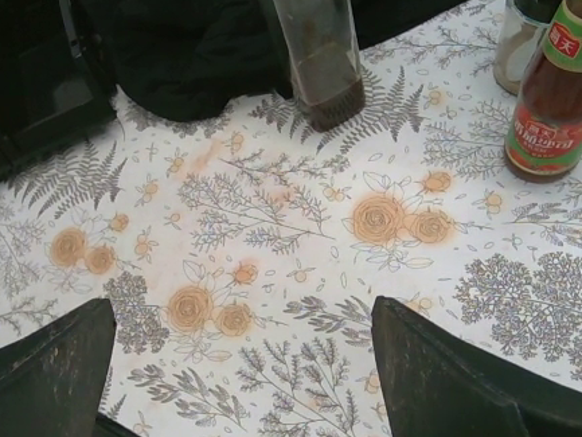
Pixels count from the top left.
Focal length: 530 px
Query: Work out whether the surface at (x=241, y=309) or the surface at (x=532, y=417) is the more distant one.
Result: surface at (x=241, y=309)
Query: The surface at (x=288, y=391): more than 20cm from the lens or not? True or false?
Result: true
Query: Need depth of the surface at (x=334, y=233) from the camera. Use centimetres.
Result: 43.7
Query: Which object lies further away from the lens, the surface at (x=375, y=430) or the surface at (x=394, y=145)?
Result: surface at (x=394, y=145)
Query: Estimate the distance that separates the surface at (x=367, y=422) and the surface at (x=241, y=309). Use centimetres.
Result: 13.0
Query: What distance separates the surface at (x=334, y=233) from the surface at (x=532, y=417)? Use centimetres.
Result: 36.9
